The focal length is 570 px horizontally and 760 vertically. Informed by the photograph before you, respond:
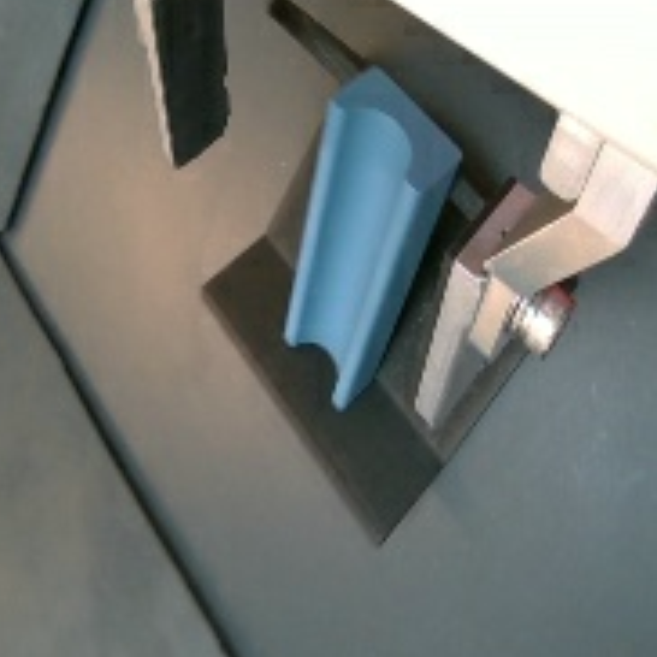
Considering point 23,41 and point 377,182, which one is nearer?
point 377,182

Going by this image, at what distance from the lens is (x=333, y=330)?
24.5 cm

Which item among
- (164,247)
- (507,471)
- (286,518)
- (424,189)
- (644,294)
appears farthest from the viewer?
(164,247)

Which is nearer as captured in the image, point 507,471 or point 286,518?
point 507,471

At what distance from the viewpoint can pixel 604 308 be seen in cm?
22.3

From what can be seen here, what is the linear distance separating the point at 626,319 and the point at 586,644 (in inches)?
3.87

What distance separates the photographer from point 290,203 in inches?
10.75

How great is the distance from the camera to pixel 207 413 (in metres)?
0.31

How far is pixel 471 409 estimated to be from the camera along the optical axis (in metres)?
0.24

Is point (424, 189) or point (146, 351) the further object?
point (146, 351)

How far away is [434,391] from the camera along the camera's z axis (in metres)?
0.13

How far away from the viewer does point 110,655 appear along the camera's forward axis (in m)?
0.29

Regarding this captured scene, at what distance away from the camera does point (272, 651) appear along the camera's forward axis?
300 millimetres

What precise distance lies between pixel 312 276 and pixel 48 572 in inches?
8.36

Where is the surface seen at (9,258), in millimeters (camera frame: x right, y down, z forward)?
(-229, -38, 386)

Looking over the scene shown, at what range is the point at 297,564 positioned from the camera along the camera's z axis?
0.29m

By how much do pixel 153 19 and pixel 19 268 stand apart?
12.15 inches

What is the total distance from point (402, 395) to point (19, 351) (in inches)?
10.19

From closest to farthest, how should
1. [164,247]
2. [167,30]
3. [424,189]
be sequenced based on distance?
[167,30] → [424,189] → [164,247]

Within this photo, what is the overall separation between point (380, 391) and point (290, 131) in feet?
0.35

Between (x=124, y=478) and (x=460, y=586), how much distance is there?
202 mm

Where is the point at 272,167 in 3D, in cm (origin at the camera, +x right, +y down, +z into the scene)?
(-2.9, -6.1, 28.5)

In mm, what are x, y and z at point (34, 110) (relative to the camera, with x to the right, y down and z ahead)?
(-190, -106, 349)
